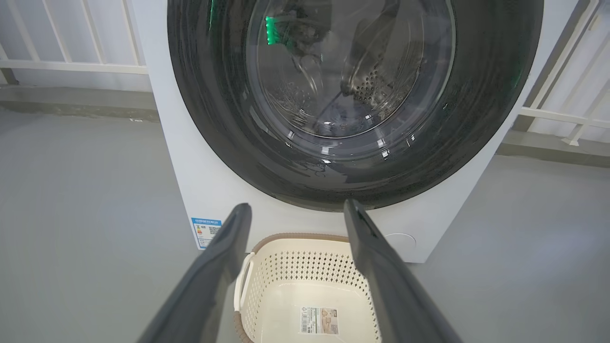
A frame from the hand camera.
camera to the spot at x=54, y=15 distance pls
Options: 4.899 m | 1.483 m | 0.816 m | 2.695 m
0.816 m
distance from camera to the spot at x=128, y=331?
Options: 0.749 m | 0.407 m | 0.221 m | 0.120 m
0.407 m
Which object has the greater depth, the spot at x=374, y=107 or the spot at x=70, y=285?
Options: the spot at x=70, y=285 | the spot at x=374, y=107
the spot at x=70, y=285
